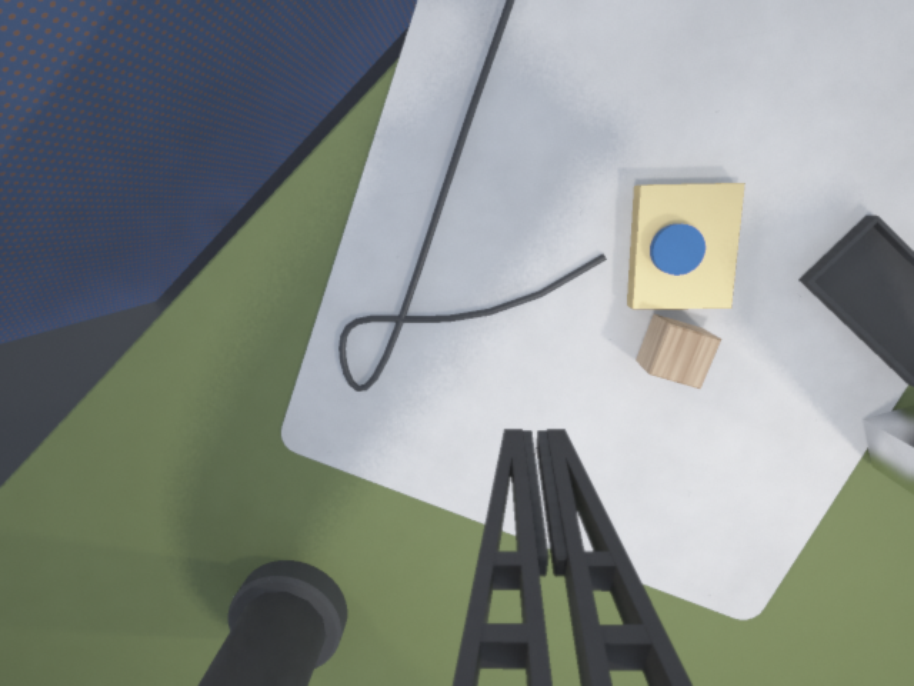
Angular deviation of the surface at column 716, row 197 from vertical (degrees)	90
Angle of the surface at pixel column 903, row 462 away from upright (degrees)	0
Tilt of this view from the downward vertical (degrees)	15
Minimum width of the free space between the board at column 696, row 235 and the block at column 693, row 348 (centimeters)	0.5
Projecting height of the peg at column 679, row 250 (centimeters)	0.8
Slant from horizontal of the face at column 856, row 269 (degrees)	0
